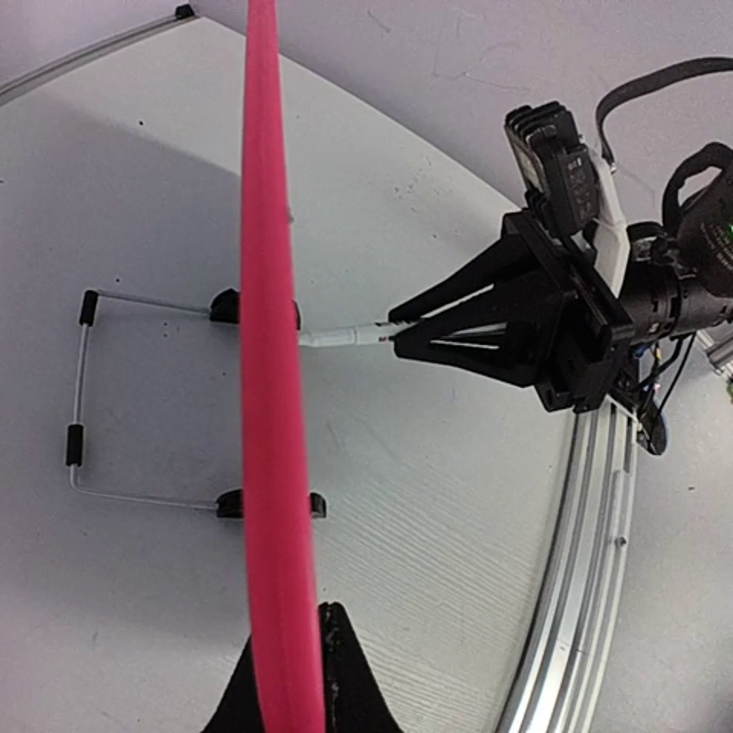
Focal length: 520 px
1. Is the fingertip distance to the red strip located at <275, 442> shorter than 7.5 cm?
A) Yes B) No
A)
